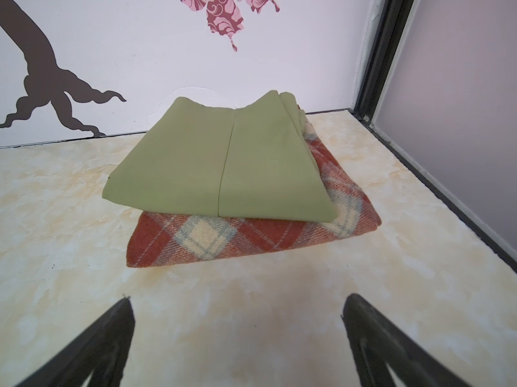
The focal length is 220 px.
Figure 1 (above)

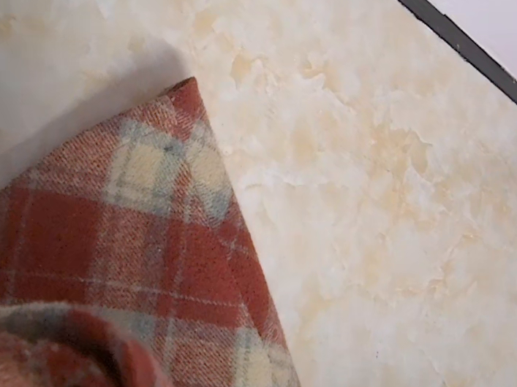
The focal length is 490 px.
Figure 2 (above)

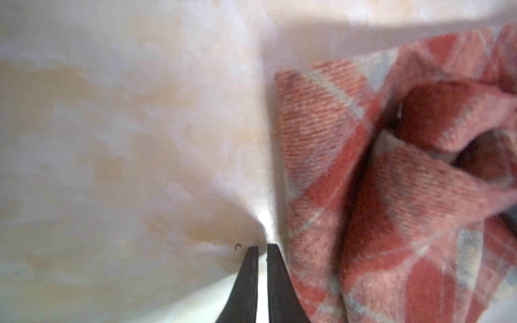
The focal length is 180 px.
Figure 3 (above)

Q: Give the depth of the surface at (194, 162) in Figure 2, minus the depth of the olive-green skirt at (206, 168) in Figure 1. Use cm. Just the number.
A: 5.1
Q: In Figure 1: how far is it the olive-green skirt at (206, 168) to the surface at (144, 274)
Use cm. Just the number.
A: 11.9
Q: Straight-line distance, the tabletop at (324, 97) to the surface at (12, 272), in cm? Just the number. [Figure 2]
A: 24.2
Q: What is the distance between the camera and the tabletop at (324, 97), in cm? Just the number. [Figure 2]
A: 36.6
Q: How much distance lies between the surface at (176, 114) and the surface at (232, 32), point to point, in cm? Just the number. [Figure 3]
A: 3.8
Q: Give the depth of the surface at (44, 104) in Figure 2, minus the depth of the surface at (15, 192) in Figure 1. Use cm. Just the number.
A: -7.8
